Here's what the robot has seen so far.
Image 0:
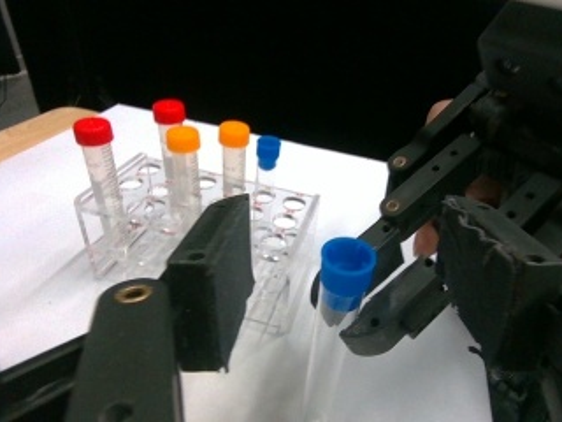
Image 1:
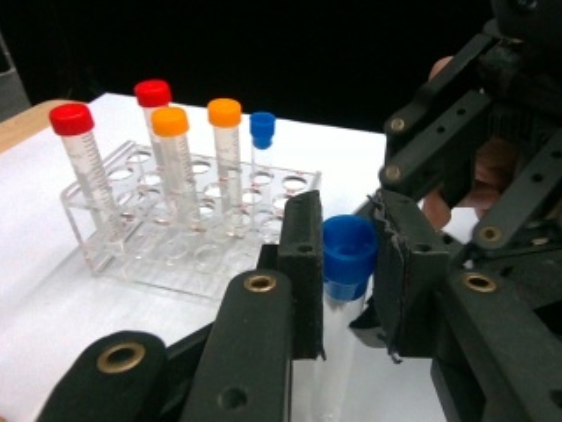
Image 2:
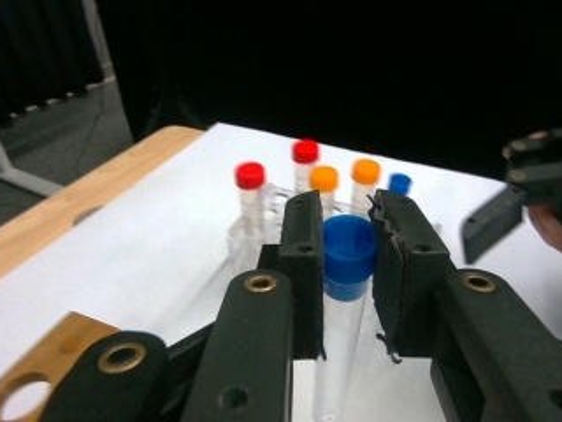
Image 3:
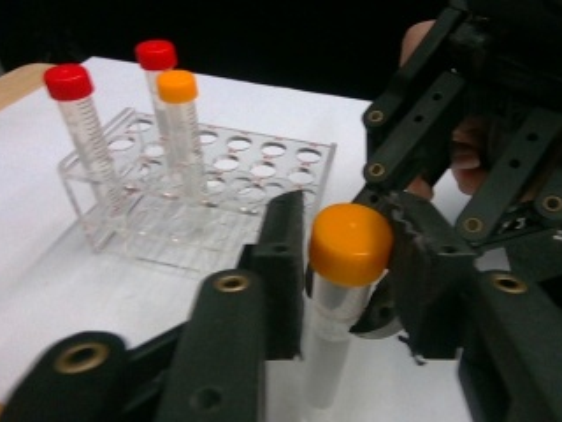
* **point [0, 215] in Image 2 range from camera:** 1408 millimeters
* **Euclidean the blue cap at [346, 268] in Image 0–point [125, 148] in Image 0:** 423 millimeters
